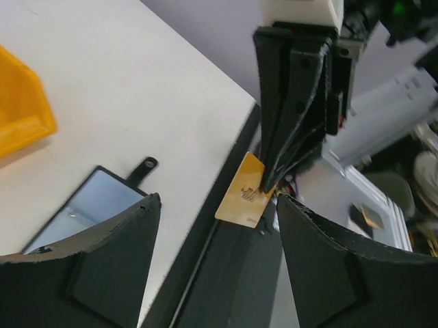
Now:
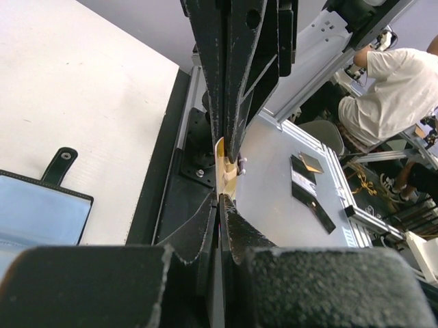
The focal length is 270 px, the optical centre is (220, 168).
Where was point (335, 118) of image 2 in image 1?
[410, 175]
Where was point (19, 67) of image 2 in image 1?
[129, 87]
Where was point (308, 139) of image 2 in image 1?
[374, 192]
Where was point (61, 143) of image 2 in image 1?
[147, 152]
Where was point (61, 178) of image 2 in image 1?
[141, 181]
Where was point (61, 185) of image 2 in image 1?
[140, 188]
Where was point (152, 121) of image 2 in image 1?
[223, 146]
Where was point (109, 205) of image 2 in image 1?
[173, 213]
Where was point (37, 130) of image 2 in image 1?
[131, 139]
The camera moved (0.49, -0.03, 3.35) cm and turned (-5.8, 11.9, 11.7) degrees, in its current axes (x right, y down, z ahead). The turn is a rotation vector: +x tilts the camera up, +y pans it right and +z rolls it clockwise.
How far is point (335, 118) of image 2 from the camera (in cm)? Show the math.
In image 1: (410, 175)
Lens distortion: small
Corrected for the turn = (410, 175) rotated by (5.8, -11.9, -11.7) degrees = (333, 119)
Shift in x = 333 − 335 = -2 px, too small to triangulate
Depth by eye ≈ 199.9 cm
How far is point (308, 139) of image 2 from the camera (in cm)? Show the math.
In image 1: (374, 192)
Lens distortion: small
Corrected for the turn = (374, 192) rotated by (5.8, -11.9, -11.7) degrees = (306, 140)
Shift in x = 306 − 308 = -2 px, too small to triangulate
Depth by eye ≈ 89.4 cm
